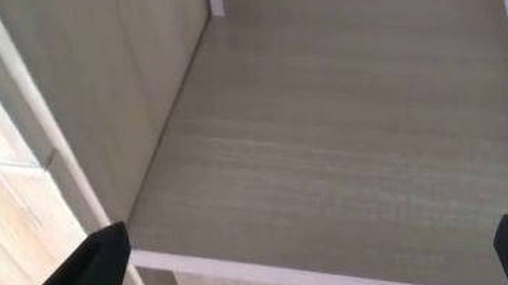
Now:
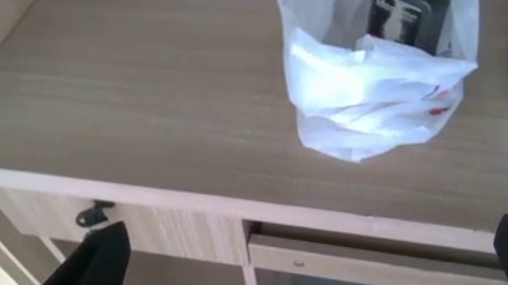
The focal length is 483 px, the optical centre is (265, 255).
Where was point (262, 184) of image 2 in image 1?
out of view
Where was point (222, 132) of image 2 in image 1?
[469, 211]
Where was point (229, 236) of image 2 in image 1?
out of view
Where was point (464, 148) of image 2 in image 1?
out of view
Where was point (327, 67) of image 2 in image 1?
out of view
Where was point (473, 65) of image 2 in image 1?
out of view
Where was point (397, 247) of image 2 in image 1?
out of view
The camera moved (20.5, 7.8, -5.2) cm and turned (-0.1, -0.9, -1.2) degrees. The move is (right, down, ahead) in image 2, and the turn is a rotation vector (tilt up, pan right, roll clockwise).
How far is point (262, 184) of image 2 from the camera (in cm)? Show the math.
In image 1: out of view, so can't triangulate
Estimated depth ≈ 39.4 cm
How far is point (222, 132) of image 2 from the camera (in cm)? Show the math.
In image 1: (469, 211)
Lens distortion: small
Corrected for the turn = (469, 211) rotated by (0.1, 0.9, 1.2) degrees = (479, 214)
Disparity in x = 479 - 222 = 257 px
Pixels from centre = 479 - 265 = 214 px
Depth = (focal length × move right - pixels from centre × move ahead) / disparity = (483 × 20.5 - 214 × (-5.2)) / 257 = (9901.5 - (-1112.8)) / 257 = 11014.3 / 257 = 42.9 cm
